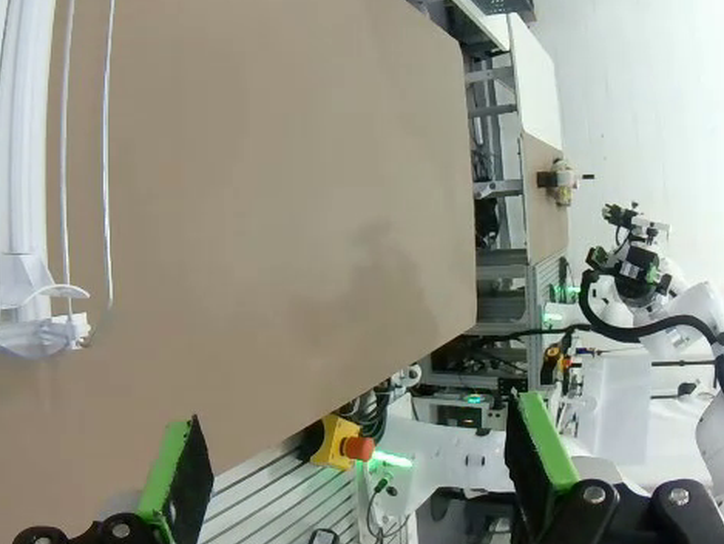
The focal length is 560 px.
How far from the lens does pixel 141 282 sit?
412 millimetres

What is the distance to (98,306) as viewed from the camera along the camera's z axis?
376mm

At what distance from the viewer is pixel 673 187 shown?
3.48 meters

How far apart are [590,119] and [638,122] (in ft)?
1.17

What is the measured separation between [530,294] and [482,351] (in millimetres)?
551

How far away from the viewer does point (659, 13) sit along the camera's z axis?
3342mm

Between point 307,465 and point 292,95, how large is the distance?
0.56 m

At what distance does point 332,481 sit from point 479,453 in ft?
0.83

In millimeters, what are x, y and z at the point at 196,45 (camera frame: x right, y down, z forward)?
(-145, -200, 455)

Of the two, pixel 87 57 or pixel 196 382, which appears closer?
pixel 87 57

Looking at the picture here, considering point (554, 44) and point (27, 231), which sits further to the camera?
point (554, 44)

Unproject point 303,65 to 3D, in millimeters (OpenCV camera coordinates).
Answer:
(-65, -232, 601)

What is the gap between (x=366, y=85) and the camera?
0.73 m

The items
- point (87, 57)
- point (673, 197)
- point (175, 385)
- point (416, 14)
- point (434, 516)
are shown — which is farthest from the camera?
point (673, 197)

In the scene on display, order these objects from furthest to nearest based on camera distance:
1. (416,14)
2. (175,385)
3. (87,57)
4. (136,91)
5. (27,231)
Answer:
(416,14)
(175,385)
(136,91)
(87,57)
(27,231)

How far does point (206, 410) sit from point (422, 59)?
689 millimetres

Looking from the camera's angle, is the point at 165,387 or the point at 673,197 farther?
the point at 673,197

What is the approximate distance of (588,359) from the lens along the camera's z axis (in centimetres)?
266.1

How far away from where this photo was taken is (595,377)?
8.499 feet

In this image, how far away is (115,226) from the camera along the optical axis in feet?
1.28

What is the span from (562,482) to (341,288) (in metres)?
0.57

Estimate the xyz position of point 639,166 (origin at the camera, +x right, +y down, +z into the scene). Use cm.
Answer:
(196.5, -72.1, 358.2)

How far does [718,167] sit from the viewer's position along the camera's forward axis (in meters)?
3.31
